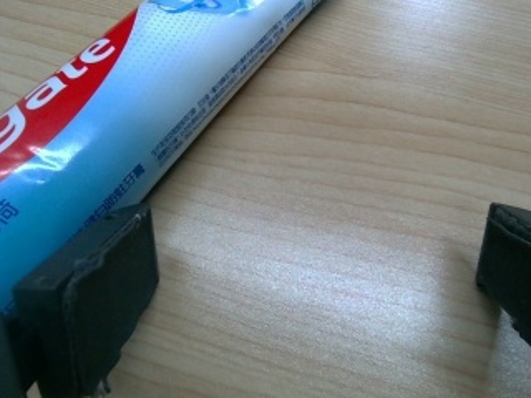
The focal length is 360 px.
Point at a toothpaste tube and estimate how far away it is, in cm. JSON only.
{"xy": [68, 160], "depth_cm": 8.3}
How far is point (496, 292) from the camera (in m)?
0.08
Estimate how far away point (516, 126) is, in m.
0.13
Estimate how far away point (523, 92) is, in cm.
13.3
